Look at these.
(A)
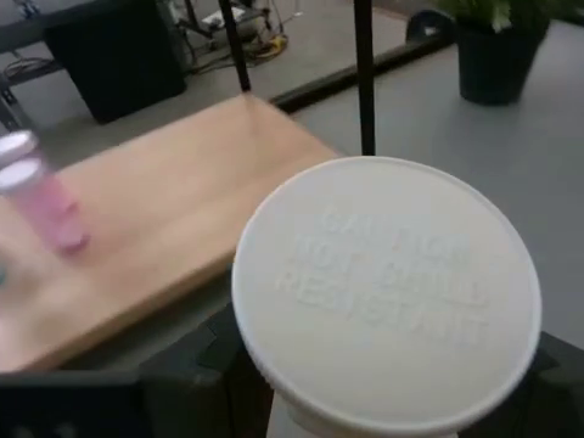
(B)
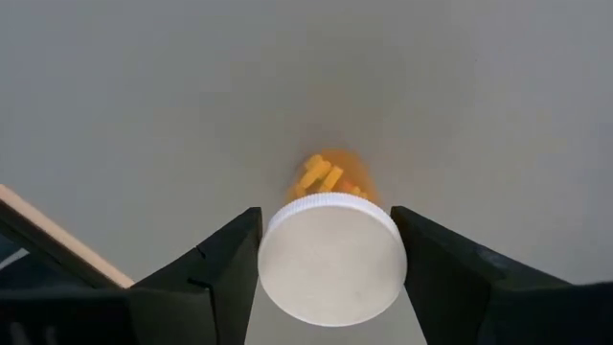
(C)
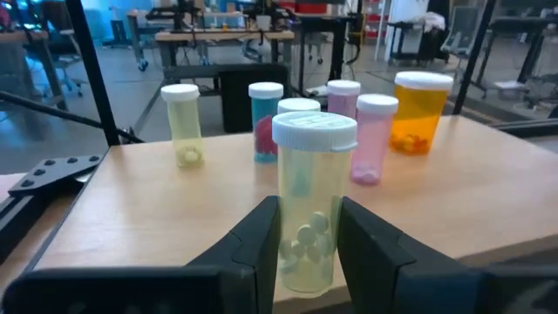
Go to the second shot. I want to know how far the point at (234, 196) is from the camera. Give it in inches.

6.6

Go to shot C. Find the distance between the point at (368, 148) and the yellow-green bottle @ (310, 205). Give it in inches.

4.3

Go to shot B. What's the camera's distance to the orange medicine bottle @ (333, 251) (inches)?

3.5

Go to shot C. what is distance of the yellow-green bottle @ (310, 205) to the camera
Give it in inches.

3.7

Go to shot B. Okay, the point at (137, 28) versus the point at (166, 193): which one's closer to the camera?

point at (137, 28)

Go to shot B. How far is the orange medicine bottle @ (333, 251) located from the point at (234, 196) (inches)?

3.6

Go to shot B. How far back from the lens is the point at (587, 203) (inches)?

6.0

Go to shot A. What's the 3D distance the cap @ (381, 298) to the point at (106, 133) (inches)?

97.9

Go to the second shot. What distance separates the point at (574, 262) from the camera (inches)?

6.4

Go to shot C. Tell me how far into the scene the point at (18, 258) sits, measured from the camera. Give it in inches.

7.9

